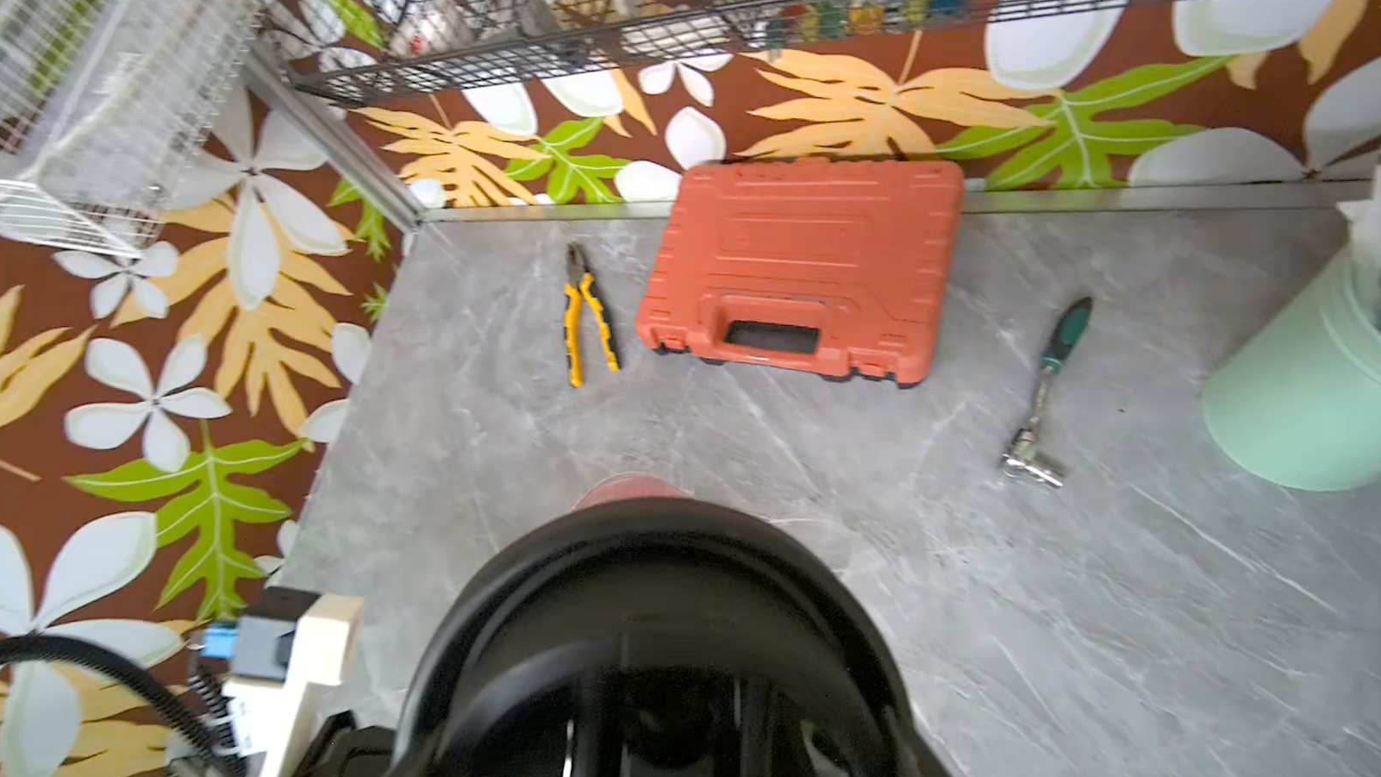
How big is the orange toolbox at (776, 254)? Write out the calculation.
Actual size ≈ 25.9 cm
Opposite edges: (664, 240), (946, 277)
Apparent size = √((946 − 664)² + (277 − 240)²) = 284 px
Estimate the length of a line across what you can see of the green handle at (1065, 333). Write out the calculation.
Actual size ≈ 6.5 cm
Opposite edges: (1045, 368), (1088, 296)
Apparent size = √((1088 − 1045)² + (368 − 296)²) = 84 px
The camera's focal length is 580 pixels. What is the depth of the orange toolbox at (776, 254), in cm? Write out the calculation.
Distance = focal length × actual size ÷ apparent size = 580 × 25.9 ÷ 284 = 52.9 cm
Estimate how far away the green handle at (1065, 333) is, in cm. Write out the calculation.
Distance = focal length × actual size ÷ apparent size = 580 × 6.5 ÷ 84 = 44.9 cm
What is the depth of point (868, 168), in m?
0.529
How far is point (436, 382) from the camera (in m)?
0.726
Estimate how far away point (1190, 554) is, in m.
0.404
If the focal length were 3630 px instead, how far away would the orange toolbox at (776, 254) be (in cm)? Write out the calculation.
Distance = focal length × actual size ÷ apparent size = 3630 × 25.9 ÷ 284 = 331.0 cm
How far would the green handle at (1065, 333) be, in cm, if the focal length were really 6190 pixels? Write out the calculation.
Distance = focal length × actual size ÷ apparent size = 6190 × 6.5 ÷ 84 = 479.0 cm
